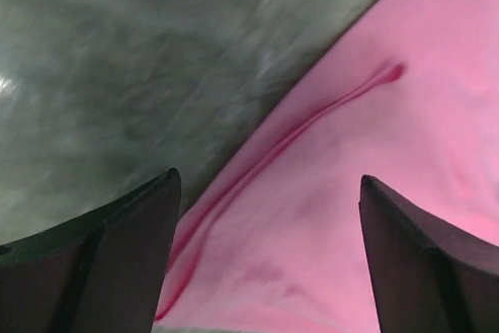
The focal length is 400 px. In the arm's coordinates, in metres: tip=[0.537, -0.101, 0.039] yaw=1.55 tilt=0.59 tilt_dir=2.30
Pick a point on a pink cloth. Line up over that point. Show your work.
Pink cloth: pixel (490, 132)
Going straight down, the gripper lands at: (248, 155)
Error right in the picture ≈ 0.145 m
Error up in the picture ≈ -0.018 m, ignoring height (the point only appears above the landing spot because of the viewpoint)
Picture right, in the arm's axes = (cos(yaw), sin(yaw)) = (cos(1.55), sin(1.55)) = (0.021, 1.000)
Picture up, in the arm's axes = (-sin(yaw), cos(yaw)) = (-1.000, 0.021)
Move = error right × picture right + error up × picture up = 0.145 × (0.021, 1.000) + (-0.018) × (-1.000, 0.021) = (0.021, 0.145) m
New position = tip + move = (0.537, -0.101) + (0.021, 0.145) = (0.558, 0.044) m
Length of the move = √(0.021² + 0.145²) = 0.147 m
Lined up to begin with (within 0.02 m)? 0.147 ≥ 0.02, so no
